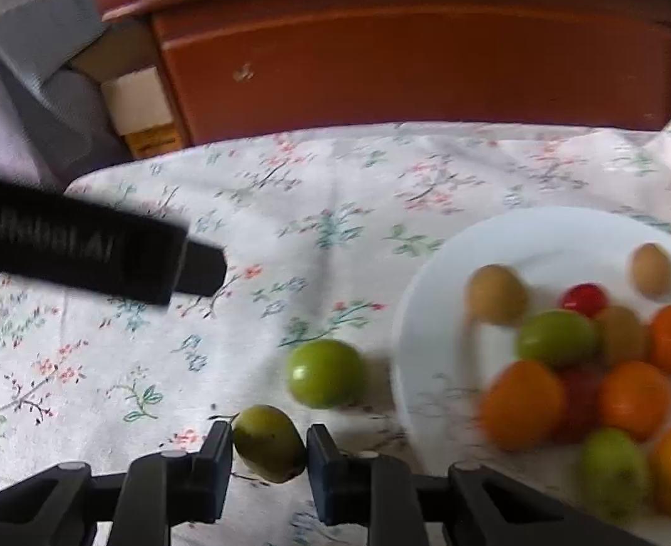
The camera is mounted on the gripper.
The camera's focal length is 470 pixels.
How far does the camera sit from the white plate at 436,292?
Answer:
about 0.217 m
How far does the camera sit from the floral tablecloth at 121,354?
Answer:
about 0.230 m
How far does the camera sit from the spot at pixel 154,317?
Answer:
about 0.249 m
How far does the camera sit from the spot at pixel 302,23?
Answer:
about 0.296 m
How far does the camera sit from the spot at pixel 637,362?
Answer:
about 0.156 m
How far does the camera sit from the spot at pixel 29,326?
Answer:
about 0.257 m
